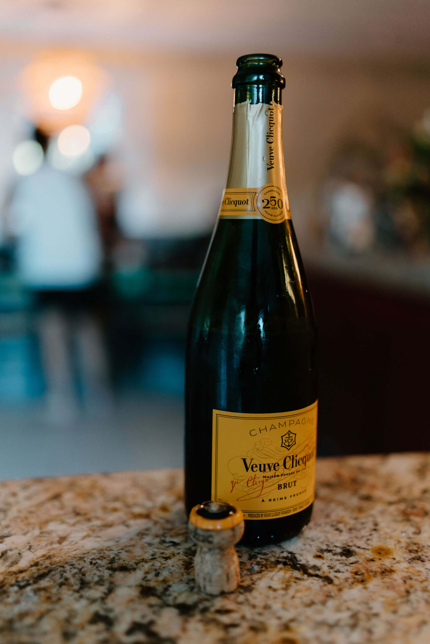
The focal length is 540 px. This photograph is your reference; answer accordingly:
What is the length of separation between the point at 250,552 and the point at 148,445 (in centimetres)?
183

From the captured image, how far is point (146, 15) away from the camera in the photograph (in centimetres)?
331

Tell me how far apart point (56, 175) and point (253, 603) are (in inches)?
130

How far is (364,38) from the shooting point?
3617mm

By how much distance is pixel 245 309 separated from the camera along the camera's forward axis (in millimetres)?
484

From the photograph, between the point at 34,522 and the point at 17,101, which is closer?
the point at 34,522

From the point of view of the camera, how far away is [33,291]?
10.2 ft

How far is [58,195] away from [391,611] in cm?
323

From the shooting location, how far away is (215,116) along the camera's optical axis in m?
4.39

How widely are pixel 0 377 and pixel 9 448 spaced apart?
0.87 m

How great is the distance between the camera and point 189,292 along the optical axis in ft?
10.0

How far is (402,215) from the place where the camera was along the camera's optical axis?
2.06m

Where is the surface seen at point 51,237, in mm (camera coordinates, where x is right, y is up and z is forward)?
(-1043, 537, 3432)

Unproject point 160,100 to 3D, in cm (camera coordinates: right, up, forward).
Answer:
(-44, 178, 432)

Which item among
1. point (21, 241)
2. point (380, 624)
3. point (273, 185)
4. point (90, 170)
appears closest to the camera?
point (380, 624)

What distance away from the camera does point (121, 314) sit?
10.8ft

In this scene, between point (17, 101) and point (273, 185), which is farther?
point (17, 101)

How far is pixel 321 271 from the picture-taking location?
97.0 inches

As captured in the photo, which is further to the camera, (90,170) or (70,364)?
(90,170)

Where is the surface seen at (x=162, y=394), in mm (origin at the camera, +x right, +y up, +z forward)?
(-283, -392, 2924)

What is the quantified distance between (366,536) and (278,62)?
0.42 m

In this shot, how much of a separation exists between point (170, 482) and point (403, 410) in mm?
1080

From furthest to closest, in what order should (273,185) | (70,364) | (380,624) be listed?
(70,364) → (273,185) → (380,624)
